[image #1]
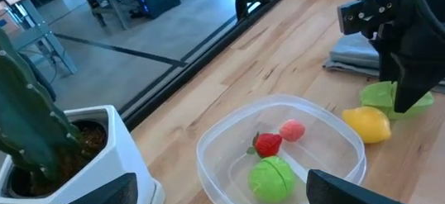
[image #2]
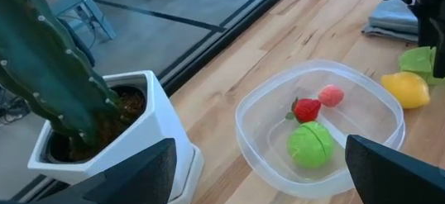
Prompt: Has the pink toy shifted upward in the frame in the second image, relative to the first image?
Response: Yes

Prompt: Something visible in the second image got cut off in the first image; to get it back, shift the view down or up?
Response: Down

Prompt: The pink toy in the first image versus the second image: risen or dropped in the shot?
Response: Dropped

